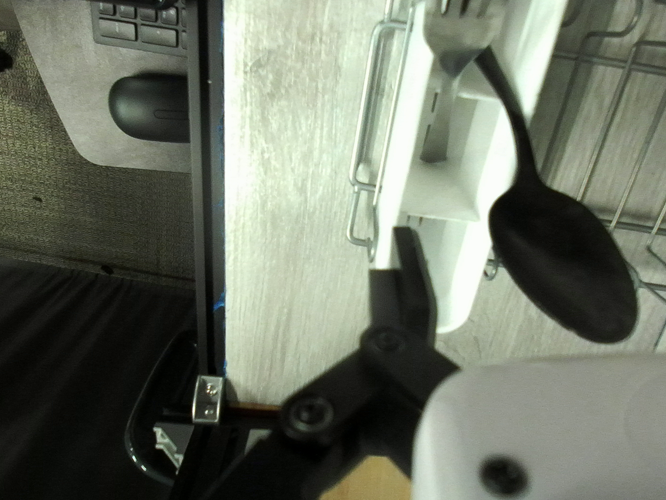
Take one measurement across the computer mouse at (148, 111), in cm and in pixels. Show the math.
Real span ≈ 6.4 cm
Opposite edges: (148, 72), (148, 140)
Span in the image = 140 - 72 = 68 px
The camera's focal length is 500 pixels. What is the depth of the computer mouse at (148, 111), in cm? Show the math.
Depth = focal length × real span / span in the image = 500 × 6.4 / 68 = 47.1 cm
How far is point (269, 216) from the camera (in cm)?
31.4
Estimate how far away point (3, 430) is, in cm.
82.2
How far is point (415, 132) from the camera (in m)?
0.188
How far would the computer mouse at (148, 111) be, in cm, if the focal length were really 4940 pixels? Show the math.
Depth = focal length × real span / span in the image = 4940 × 6.4 / 68 = 464.9 cm
